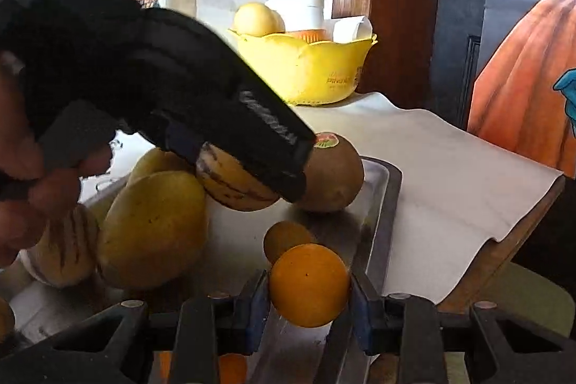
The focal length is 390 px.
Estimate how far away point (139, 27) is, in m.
0.100
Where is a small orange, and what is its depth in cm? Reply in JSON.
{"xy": [308, 279], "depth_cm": 12.9}
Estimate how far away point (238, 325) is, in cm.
9.5
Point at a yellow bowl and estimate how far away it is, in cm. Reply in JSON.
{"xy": [317, 73], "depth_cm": 49.2}
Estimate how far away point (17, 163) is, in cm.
9.5
